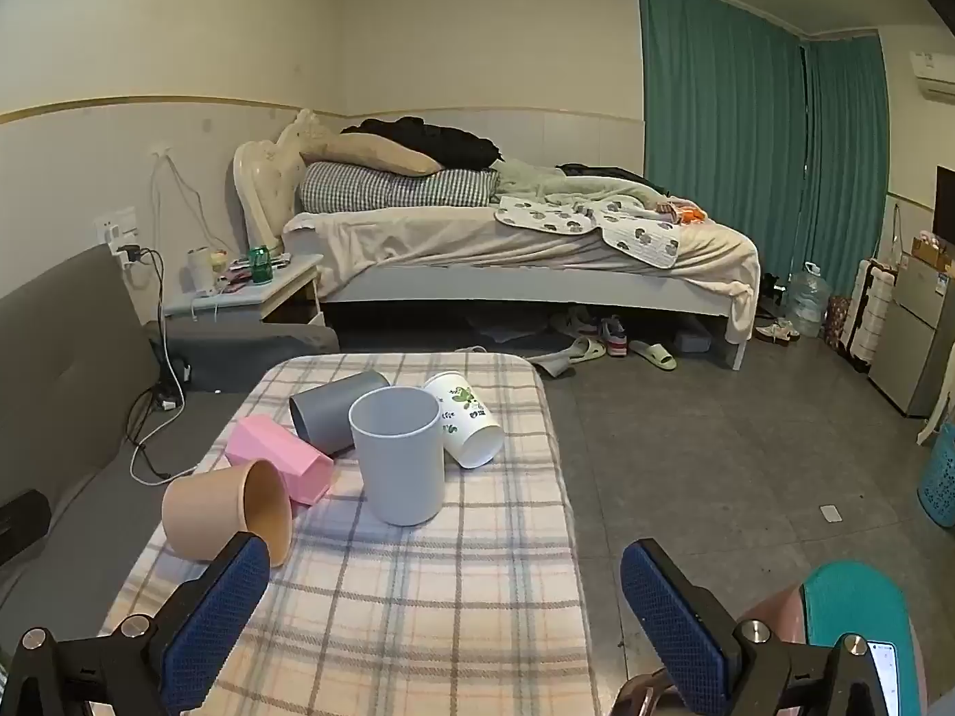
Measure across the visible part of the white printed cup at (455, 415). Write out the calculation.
Real size ≈ 10.2 cm
Edge pixels: (427, 379), (490, 460)
Size in the image = sqrt((490 - 427)^2 + (460 - 379)^2) = 103 px
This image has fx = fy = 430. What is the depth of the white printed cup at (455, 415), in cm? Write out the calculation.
Distance = focal length * real size / size in the image = 430 * 10.2 / 103 = 42.6 cm
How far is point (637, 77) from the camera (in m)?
2.028
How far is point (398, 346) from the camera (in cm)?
177.9
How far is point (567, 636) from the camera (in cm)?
26.3
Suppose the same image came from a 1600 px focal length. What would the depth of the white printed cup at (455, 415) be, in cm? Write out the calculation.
Distance = focal length * real size / size in the image = 1600 * 10.2 / 103 = 158.4 cm
